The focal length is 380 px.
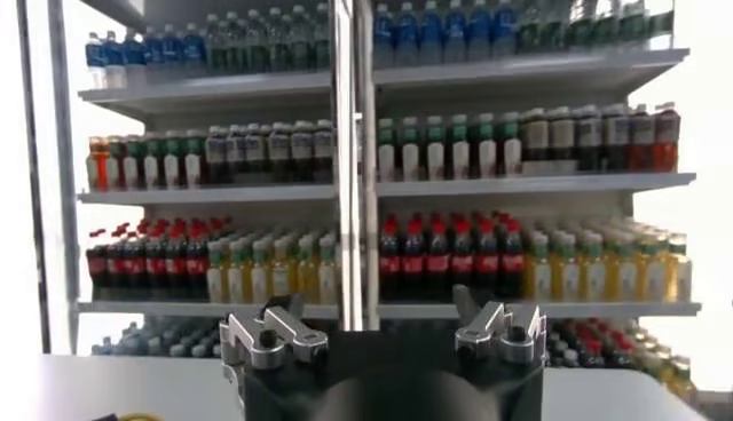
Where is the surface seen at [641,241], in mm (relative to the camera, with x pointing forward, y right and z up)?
(1025, 737, -72)

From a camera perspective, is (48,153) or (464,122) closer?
(464,122)

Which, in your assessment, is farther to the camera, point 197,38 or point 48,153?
point 48,153

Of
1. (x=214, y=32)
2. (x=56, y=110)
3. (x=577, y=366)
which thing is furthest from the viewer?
(x=56, y=110)

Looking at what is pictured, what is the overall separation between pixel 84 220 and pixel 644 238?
7.837 ft

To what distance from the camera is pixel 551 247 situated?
3.555 ft

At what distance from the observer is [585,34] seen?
1.084m

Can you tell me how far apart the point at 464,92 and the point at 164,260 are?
1.111 m

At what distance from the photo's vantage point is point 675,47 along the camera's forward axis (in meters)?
1.050

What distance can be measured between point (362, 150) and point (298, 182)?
10.27 inches

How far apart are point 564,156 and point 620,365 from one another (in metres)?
0.586

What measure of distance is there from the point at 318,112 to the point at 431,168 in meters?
0.509

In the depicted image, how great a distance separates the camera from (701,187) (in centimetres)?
130.7

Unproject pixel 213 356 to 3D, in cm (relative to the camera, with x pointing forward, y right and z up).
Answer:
(122.3, -50.9, -45.6)

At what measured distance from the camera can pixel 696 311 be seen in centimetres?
99.1

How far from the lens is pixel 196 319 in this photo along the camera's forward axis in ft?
4.617

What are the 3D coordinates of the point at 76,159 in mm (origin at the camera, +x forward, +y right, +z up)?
(1928, -1508, 285)

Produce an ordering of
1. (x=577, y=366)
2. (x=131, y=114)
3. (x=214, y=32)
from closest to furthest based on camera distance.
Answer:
(x=577, y=366) < (x=214, y=32) < (x=131, y=114)

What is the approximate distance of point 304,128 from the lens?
118.0 cm

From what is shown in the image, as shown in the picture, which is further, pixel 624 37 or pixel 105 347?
pixel 105 347

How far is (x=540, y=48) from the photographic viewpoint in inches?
43.91

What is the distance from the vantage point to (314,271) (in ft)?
3.766

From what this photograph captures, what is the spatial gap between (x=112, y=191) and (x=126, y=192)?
0.189ft
